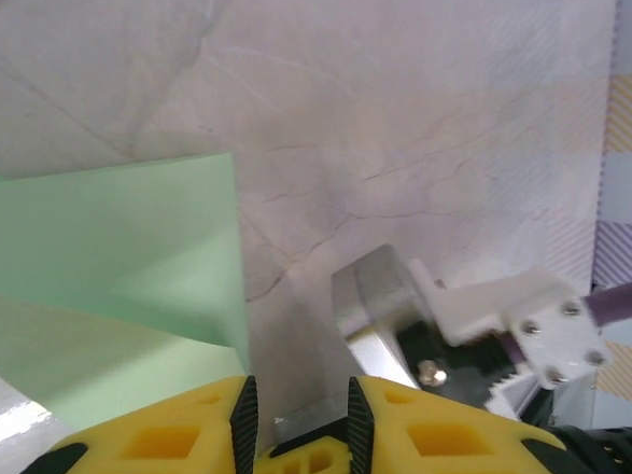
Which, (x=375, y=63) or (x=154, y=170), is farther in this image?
(x=375, y=63)

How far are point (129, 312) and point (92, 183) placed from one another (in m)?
0.039

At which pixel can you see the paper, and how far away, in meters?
[101, 258], 0.113 meters

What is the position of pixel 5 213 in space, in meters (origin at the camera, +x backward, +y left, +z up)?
(-0.096, 0.073, 0.005)

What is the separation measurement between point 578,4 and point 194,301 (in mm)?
380

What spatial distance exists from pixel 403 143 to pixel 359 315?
0.116 m

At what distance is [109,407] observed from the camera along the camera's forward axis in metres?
0.121

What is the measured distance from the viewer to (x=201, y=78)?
0.412 ft

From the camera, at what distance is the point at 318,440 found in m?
0.160

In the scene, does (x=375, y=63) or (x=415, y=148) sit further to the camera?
(x=415, y=148)

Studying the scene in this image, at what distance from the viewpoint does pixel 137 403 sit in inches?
4.98

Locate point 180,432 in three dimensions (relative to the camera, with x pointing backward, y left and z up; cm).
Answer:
(-6.8, 2.2, -3.2)

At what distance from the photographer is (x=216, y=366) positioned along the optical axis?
146mm

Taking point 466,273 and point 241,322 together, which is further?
point 466,273

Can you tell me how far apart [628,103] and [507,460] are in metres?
0.567

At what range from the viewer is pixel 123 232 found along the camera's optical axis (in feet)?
0.380

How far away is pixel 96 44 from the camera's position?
0.104 m

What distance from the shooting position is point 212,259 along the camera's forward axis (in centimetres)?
13.8
